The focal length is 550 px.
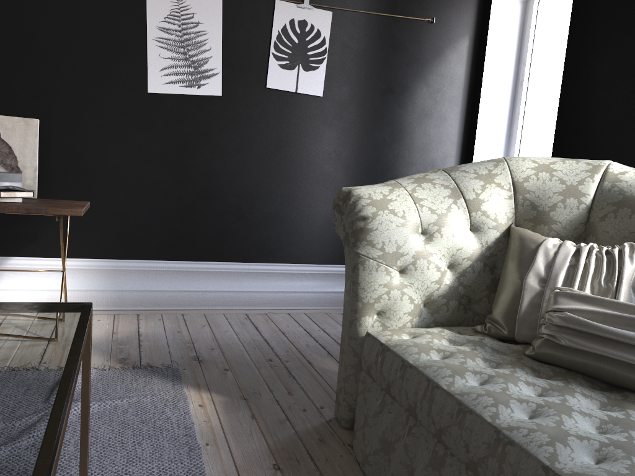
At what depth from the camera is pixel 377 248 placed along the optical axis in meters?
2.09

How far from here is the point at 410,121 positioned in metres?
4.09

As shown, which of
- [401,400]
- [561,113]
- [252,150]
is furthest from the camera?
[252,150]

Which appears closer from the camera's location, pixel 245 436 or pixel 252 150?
pixel 245 436

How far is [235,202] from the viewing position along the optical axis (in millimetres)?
3762

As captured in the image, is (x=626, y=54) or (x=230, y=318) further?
(x=230, y=318)

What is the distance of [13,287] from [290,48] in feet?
7.66

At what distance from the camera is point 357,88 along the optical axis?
12.8 feet

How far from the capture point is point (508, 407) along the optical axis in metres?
1.39

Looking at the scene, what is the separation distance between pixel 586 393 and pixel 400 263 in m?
0.82

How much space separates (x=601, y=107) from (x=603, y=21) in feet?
1.59

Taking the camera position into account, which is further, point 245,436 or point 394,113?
point 394,113

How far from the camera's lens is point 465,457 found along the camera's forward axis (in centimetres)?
141

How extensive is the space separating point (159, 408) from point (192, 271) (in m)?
1.61

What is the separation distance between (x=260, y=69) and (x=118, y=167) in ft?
3.72

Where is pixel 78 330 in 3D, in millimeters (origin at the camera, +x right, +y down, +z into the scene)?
(-572, 194, 1315)

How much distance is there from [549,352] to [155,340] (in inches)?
82.8

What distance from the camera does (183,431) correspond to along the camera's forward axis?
2.02m

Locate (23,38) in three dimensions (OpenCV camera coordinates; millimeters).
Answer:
(-1718, -1232, 3210)

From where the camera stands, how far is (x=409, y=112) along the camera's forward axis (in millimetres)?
4075

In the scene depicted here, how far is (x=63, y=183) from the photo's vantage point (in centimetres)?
340

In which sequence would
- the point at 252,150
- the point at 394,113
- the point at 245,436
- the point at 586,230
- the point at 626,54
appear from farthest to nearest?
the point at 394,113 → the point at 252,150 → the point at 626,54 → the point at 586,230 → the point at 245,436

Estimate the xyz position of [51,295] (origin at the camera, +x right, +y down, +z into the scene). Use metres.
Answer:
(-1.66, 0.29, 3.44)
